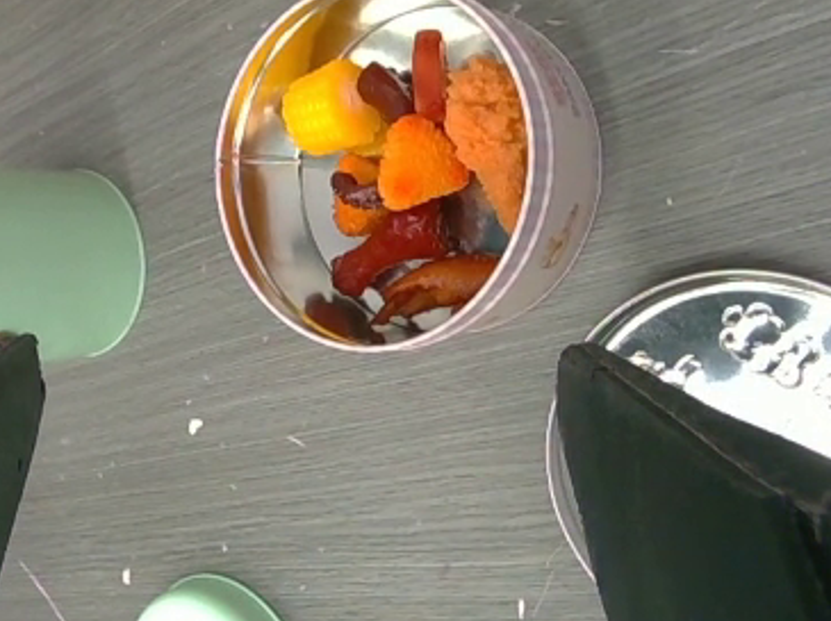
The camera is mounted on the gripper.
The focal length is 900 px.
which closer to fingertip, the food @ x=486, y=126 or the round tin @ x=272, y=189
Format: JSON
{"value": "food"}
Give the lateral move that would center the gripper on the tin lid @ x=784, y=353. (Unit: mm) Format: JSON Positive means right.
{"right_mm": 162}
